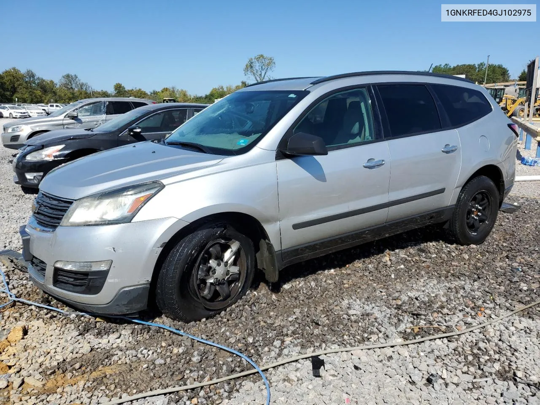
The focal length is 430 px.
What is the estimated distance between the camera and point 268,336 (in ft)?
10.3

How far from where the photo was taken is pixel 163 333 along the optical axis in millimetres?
3199

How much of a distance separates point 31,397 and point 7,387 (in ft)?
0.68

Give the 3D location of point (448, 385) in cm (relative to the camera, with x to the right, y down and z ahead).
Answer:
(110, 112, 263)

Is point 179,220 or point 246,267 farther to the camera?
point 246,267

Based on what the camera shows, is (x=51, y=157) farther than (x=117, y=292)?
Yes

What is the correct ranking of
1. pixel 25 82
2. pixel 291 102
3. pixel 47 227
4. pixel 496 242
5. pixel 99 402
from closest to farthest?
pixel 99 402 < pixel 47 227 < pixel 291 102 < pixel 496 242 < pixel 25 82

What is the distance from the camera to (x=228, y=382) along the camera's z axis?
2.68 metres

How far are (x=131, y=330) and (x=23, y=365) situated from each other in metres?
0.71

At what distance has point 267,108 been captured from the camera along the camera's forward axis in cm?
381

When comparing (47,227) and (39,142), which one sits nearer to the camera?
(47,227)

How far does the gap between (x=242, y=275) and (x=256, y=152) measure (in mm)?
994

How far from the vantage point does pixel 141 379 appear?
271cm

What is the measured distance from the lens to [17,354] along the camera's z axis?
2.93 metres

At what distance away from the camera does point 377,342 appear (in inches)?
122

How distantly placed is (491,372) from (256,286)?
76.5 inches

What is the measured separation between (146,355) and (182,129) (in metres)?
2.22

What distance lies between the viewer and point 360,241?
13.2 feet

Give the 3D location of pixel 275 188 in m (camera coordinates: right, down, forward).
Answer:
(0.04, -0.11, 3.32)

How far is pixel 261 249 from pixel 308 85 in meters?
1.53

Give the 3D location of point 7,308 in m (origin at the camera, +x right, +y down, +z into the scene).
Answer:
(-2.14, 0.86, 3.49)

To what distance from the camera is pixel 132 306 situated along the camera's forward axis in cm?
297

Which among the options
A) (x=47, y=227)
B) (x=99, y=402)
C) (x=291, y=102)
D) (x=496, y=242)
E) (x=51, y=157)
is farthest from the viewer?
(x=51, y=157)
